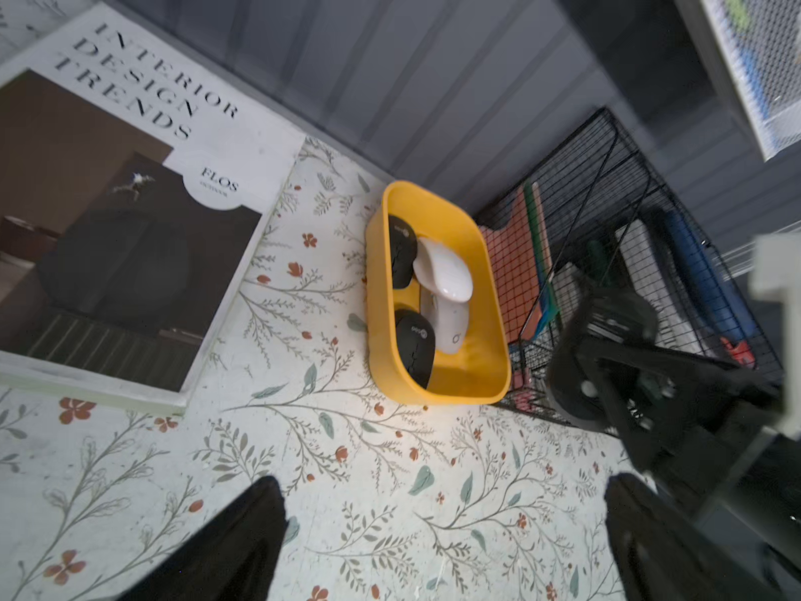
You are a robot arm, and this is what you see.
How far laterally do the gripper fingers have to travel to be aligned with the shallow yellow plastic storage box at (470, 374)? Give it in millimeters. 36 mm to the right
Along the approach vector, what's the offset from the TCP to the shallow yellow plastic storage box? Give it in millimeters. 265 mm
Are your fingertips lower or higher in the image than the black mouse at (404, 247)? lower
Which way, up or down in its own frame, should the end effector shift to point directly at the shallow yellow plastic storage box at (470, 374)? down
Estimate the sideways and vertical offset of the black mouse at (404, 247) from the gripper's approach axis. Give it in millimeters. 44 mm to the left / 40 mm down
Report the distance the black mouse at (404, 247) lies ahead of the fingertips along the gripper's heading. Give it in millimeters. 320 mm
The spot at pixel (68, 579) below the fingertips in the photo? yes
